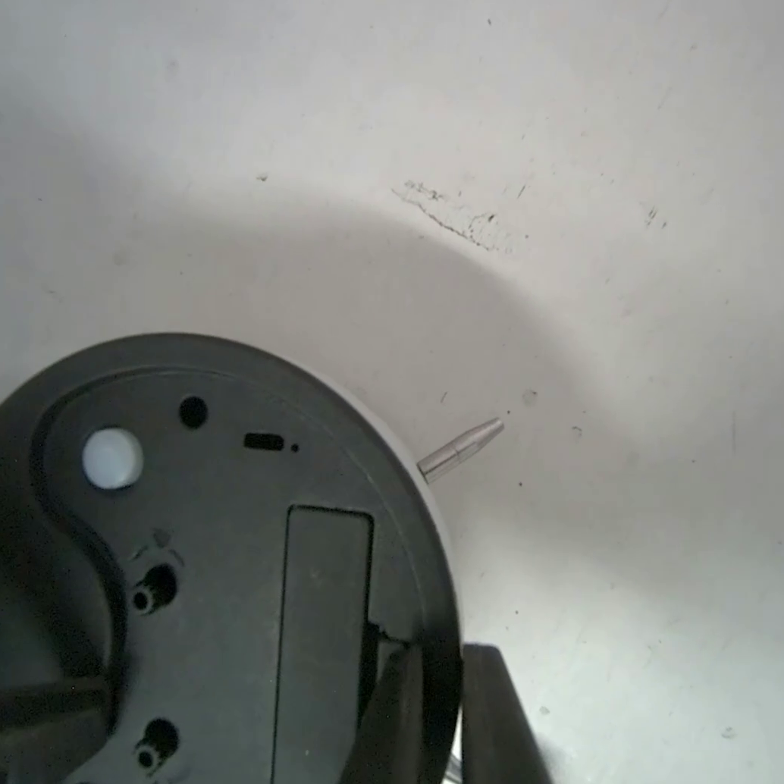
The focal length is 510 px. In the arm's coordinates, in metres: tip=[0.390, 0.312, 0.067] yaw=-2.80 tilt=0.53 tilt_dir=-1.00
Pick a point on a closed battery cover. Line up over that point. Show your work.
Closed battery cover: pixel (324, 650)
Where the gripper would land: (419, 565)
Gap right in the image ≈ -0.014 m
Gap up in the image ≈ 0.001 m
Image right, in the arm's axes = (cos(yaw), sin(yaw)) = (cos(-2.80), sin(-2.80)) = (-0.942, -0.335)
Image up, in the arm's axes = (-sin(yaw), cos(yaw)) = (0.335, -0.942)
Move = gap right × image right + gap up × image up = -0.014 × (-0.942, -0.335) + 0.001 × (0.335, -0.942) = (0.014, 0.004) m
Goal = tip + move = (0.390, 0.312) + (0.014, 0.004) = (0.404, 0.316) m
Length of the move = √(0.014² + 0.004²) = 0.015 m
Already lined up (within 0.02 m)? 0.015 < 0.02, so yes
